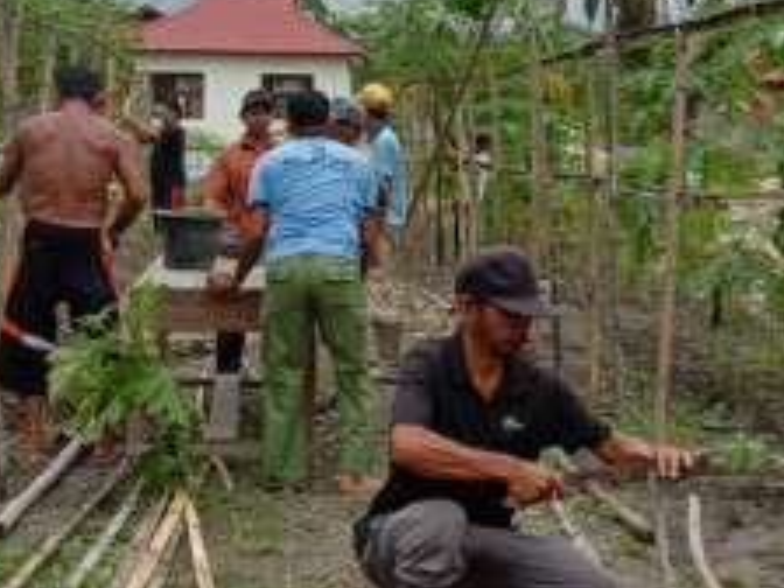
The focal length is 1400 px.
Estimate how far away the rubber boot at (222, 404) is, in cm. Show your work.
Opposite edges: (224, 374), (220, 443)
Physical size ≈ 34.8 cm
Apparent size = √((224 - 220)² + (443 - 374)²) = 69 px
Depth = focal length · physical size / apparent size = 1400 · 34.8 / 69 = 706.1 cm
